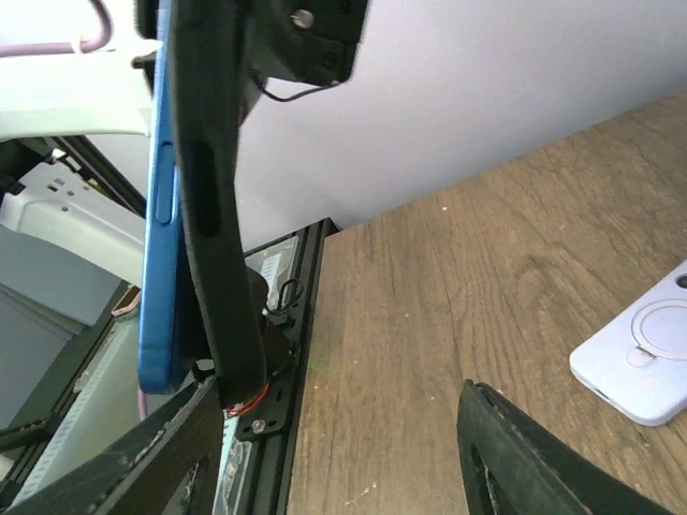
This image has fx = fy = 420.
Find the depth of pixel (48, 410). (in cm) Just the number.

77.0

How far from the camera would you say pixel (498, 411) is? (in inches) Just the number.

2.9

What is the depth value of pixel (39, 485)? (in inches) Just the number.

24.2

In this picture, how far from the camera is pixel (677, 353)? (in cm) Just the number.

30.4

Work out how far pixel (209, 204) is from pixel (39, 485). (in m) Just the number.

0.758

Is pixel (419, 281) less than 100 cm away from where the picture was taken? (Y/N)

Y

